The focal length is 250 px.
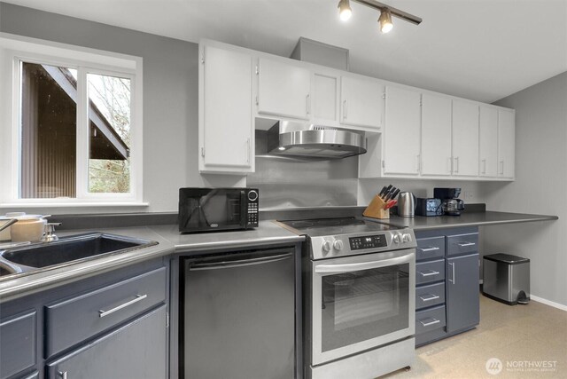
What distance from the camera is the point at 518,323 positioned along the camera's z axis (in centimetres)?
226

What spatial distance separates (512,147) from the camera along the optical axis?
2.91 meters

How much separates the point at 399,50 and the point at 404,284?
190 cm

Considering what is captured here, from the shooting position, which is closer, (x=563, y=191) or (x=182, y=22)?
(x=182, y=22)

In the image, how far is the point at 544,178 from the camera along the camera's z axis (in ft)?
8.82

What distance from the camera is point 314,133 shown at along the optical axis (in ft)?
5.61

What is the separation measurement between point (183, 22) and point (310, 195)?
1.63 metres

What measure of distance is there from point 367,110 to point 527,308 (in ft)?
8.63

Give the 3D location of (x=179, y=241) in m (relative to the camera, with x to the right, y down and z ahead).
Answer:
(-0.53, 0.27, 1.27)

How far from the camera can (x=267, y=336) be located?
1.38 m

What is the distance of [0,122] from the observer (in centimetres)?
153

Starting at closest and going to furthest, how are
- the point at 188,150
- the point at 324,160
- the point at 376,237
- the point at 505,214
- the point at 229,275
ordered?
the point at 229,275
the point at 376,237
the point at 188,150
the point at 324,160
the point at 505,214

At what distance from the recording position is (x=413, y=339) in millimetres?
1692

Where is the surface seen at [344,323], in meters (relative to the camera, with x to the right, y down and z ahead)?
(0.37, 0.81, 1.52)

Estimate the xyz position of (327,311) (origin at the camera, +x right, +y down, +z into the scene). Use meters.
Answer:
(0.26, 0.71, 1.47)

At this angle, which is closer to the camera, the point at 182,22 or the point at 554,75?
the point at 182,22

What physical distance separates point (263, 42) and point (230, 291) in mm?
1797

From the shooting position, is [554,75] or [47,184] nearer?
[47,184]

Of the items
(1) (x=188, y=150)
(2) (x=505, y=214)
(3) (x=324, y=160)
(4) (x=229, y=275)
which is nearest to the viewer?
(4) (x=229, y=275)

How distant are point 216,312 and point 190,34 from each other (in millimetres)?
1886

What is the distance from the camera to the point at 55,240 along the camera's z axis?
1223mm

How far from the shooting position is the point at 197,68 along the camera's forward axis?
1.94 meters

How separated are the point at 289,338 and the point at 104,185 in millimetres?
1620
